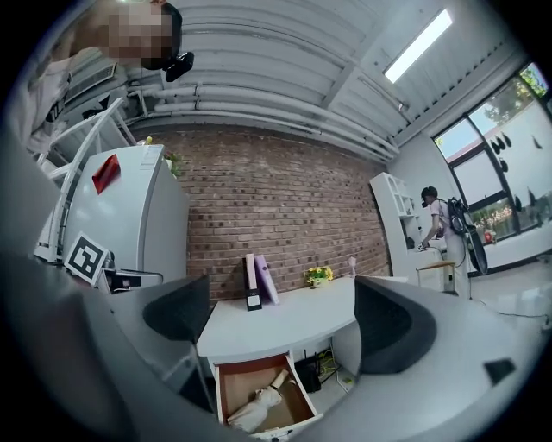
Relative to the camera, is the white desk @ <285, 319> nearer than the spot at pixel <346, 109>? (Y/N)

Y

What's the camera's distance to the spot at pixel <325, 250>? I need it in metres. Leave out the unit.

1.254

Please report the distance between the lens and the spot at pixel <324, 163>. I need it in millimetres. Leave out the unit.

1693

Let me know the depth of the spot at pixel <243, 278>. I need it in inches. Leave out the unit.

37.5

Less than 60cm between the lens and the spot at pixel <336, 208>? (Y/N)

N

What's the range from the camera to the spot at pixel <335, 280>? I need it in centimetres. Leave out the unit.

113.7

